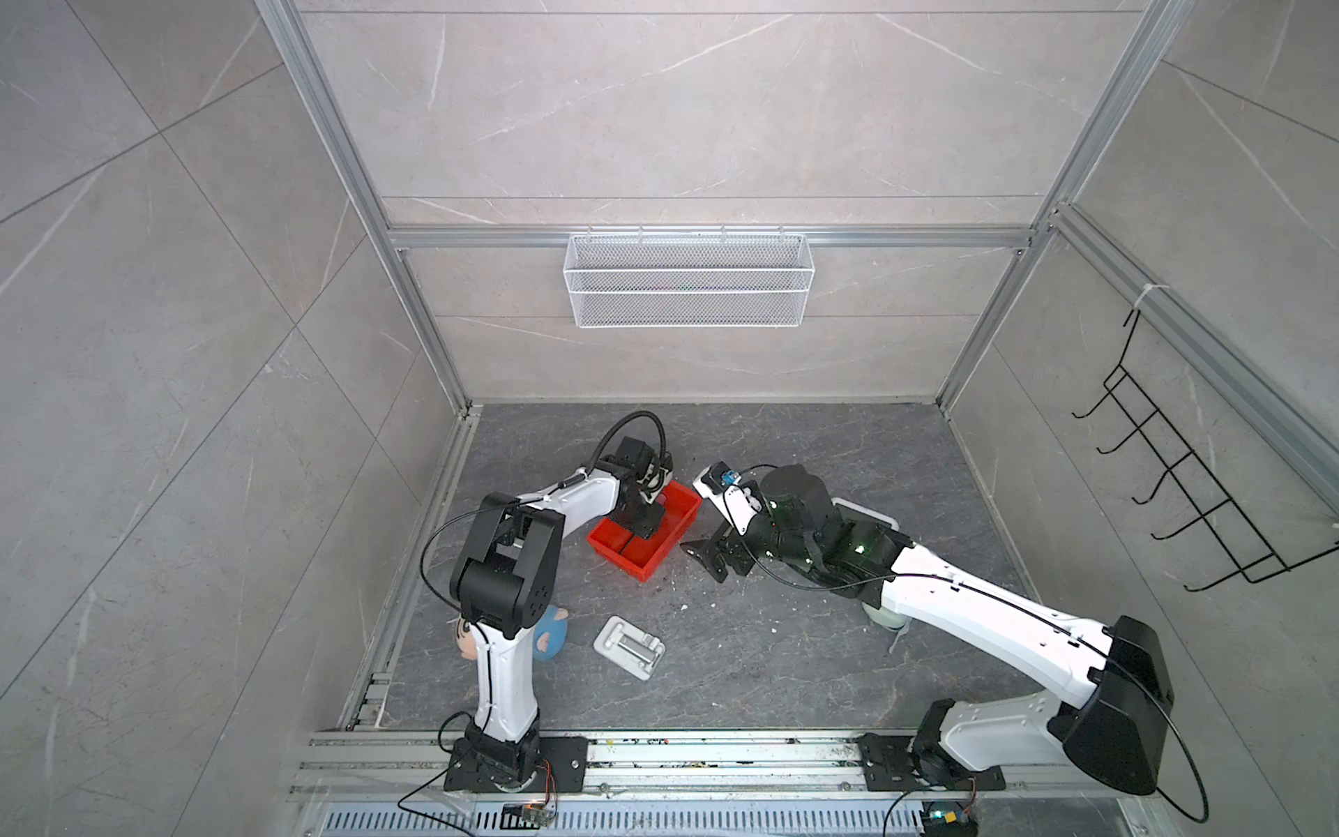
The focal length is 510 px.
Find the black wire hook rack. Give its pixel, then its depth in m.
(1216, 506), 0.637 m
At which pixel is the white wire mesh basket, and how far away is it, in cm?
(603, 284), 90.7 cm
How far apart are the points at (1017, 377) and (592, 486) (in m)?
0.907
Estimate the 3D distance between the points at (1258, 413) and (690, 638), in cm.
79.6
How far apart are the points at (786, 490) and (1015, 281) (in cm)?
78.7
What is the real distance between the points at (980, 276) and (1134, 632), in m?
0.806
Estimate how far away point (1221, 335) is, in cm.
64.7
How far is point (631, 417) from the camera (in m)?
0.826
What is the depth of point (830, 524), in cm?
57.4
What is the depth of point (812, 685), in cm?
82.8
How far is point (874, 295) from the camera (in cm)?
105.7
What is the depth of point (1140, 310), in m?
0.727
